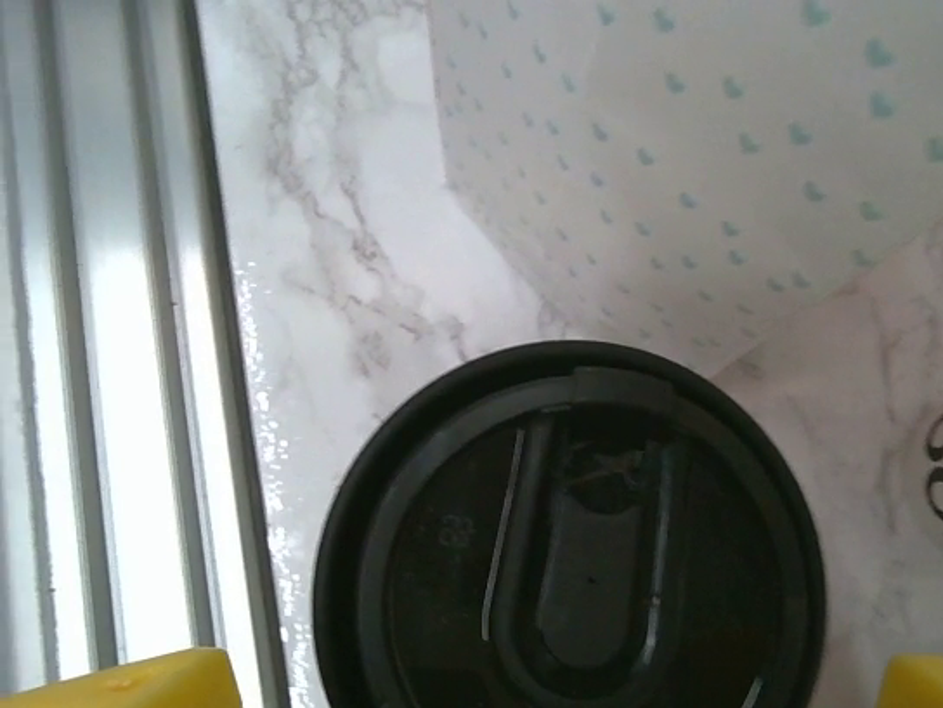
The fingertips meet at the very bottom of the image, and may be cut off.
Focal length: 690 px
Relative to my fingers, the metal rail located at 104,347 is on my left.
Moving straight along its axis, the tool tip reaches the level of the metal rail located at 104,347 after 14.3 cm.
